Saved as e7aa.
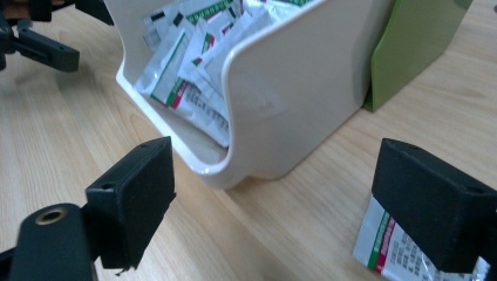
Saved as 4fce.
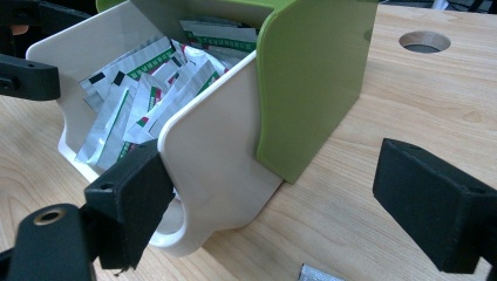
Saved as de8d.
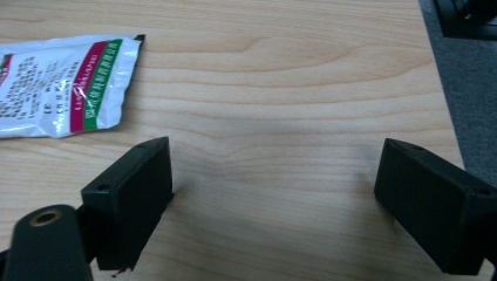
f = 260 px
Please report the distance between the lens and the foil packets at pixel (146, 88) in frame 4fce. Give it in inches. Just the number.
6.8
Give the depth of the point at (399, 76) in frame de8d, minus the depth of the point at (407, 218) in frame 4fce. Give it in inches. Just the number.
1.9
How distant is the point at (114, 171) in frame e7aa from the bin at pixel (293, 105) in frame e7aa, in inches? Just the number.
3.7
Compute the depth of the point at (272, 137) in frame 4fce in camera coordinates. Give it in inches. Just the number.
5.3
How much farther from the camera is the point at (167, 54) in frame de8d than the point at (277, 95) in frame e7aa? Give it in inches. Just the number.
0.8
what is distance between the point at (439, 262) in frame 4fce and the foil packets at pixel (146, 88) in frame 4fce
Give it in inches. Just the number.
6.8
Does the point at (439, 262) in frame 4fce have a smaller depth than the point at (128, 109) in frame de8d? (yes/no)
Yes
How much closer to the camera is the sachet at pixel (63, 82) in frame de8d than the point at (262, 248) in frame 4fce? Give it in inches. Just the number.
1.8
